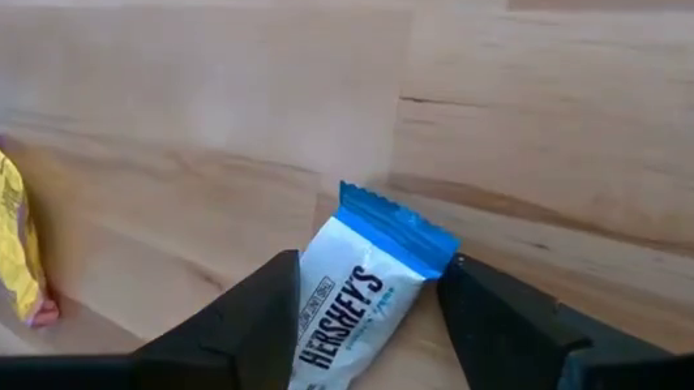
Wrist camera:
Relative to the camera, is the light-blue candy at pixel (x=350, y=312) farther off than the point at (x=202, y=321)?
yes
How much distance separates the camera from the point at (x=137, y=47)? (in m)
Roughly 0.138 metres.
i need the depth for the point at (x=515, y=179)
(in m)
Somewhere near 0.090 metres.
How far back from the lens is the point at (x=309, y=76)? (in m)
0.110 metres or so.
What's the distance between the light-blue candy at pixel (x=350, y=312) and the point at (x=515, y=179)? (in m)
About 0.048 metres.
